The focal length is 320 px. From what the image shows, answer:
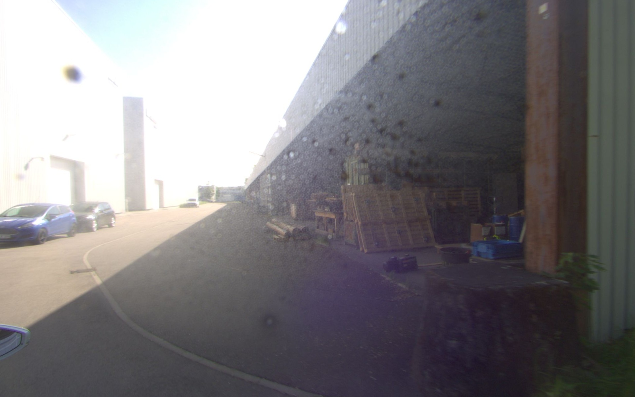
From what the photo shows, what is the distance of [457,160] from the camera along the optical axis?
1206 cm

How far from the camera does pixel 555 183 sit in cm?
271

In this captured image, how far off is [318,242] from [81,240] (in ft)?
33.3

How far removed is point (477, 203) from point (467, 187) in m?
0.68

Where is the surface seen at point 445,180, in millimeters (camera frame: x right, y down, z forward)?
(4603, -823, 11686)

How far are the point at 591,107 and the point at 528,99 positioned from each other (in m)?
0.47

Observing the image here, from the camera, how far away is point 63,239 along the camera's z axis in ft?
42.9

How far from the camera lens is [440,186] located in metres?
11.2

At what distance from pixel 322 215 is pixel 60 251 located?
861 cm

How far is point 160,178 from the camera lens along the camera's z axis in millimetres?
51046

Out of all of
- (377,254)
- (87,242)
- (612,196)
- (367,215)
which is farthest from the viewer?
(87,242)

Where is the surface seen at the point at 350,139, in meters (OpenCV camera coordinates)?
(2.25, -4.29, 22.39)

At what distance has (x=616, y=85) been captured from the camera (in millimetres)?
2824

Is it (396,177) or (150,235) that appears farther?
(150,235)

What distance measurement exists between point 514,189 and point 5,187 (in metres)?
24.0

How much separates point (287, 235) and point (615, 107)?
8.66m

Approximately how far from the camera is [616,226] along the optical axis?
2884mm

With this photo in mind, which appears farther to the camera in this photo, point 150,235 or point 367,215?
point 150,235

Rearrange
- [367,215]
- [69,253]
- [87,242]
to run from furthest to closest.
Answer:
[87,242] → [69,253] → [367,215]

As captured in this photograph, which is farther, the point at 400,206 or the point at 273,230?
the point at 273,230

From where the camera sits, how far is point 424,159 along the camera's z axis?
1123 centimetres

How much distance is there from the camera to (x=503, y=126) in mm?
16418

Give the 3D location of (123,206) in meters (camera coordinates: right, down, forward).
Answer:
(-20.62, 0.25, 34.39)
